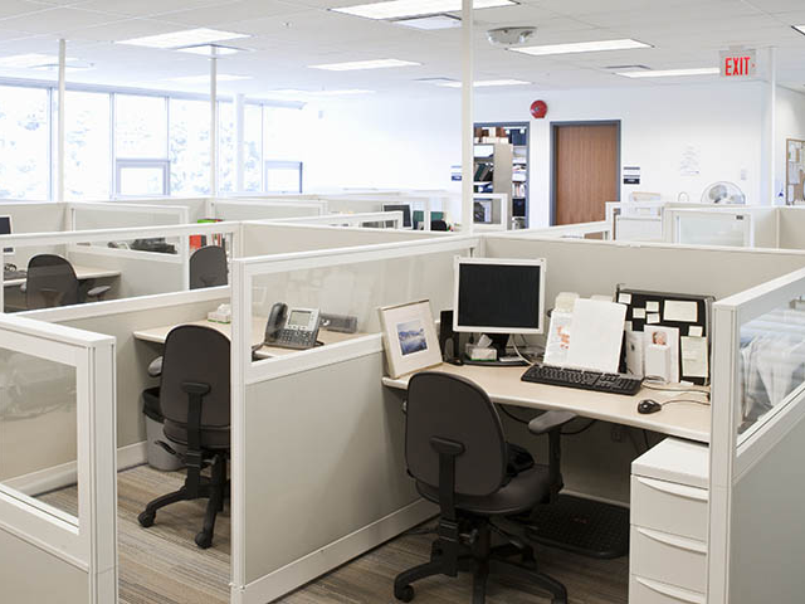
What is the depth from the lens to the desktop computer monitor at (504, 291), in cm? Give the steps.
Opposite edges: (453, 297), (545, 297)
Real span across the line of sight ≈ 34.0 cm
Span in the image = 545 - 453 = 92 px
Focal length ≈ 920 px
Depth = focal length × real span / span in the image = 920 × 34.0 / 92 = 340.0 cm
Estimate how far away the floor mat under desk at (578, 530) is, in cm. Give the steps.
Opposite edges: (528, 516), (629, 537)
Real span across the line of sight ≈ 38.9 cm
Span in the image = √((629 - 528)² + (537 - 516)²) = 103 px
Depth = focal length × real span / span in the image = 920 × 38.9 / 103 = 347.5 cm
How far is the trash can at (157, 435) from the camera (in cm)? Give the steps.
Opposite edges: (147, 388), (174, 472)
Real span across the line of sight ≈ 39.8 cm
Span in the image = √((174 - 147)² + (472 - 388)²) = 88 px
Depth = focal length × real span / span in the image = 920 × 39.8 / 88 = 416.1 cm
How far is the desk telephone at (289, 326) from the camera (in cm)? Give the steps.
Opposite edges: (266, 325), (320, 325)
Real span across the line of sight ≈ 18.6 cm
Span in the image = 320 - 266 = 54 px
Depth = focal length × real span / span in the image = 920 × 18.6 / 54 = 316.9 cm
